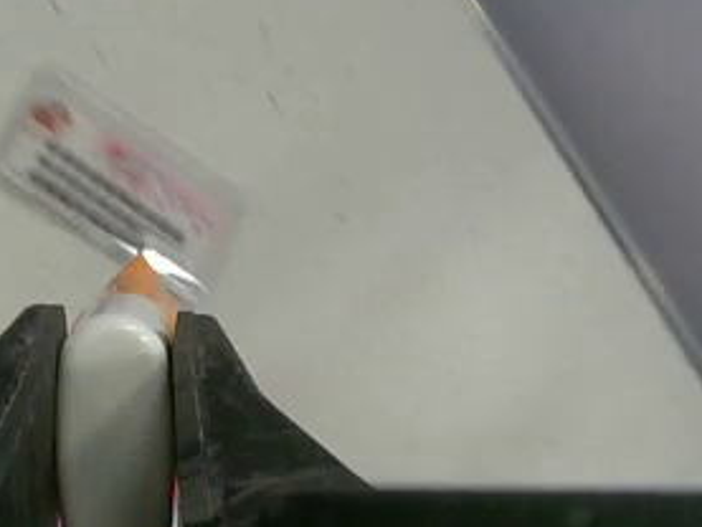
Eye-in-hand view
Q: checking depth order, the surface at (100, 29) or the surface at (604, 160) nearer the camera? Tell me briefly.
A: The surface at (100, 29).
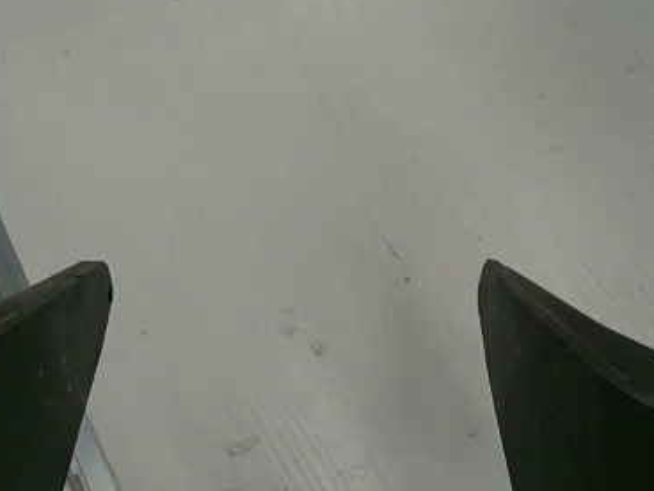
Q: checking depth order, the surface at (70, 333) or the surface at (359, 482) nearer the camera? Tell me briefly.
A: The surface at (70, 333).
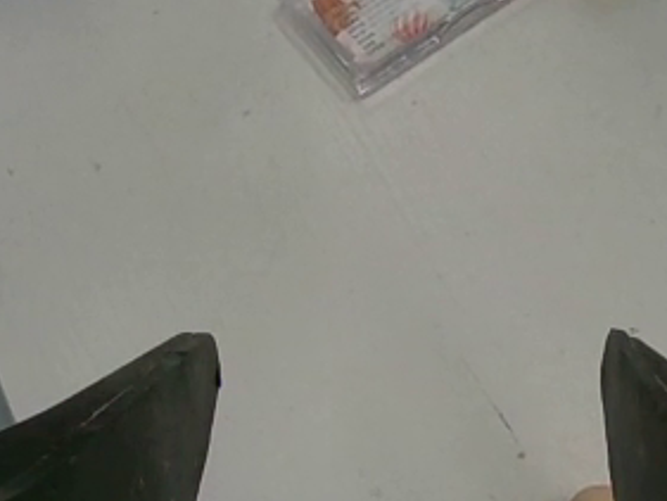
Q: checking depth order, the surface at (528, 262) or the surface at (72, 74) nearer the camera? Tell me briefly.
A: The surface at (528, 262).
